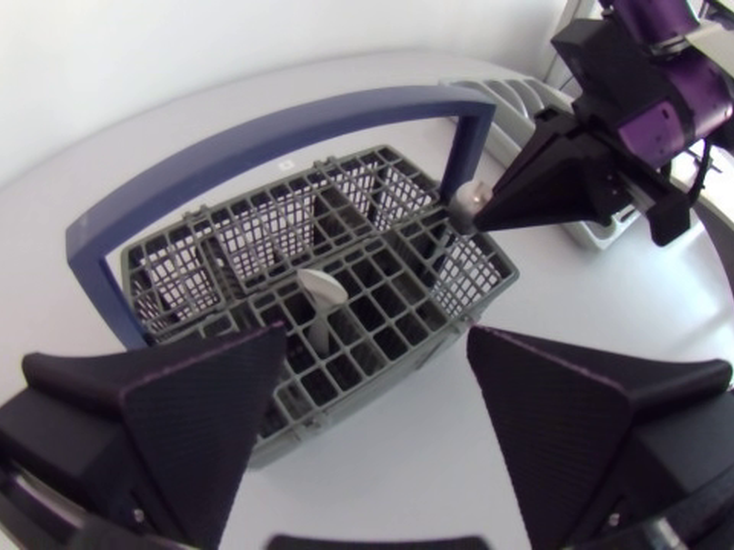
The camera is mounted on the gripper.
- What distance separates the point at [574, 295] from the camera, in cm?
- 35.8 cm
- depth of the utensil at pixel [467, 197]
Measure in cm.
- 21.0 cm
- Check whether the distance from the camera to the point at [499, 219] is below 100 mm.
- no
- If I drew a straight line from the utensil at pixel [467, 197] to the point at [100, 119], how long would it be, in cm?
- 58.3 cm
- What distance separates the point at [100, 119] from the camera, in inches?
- 16.0 in
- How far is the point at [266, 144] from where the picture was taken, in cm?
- 10.4 cm
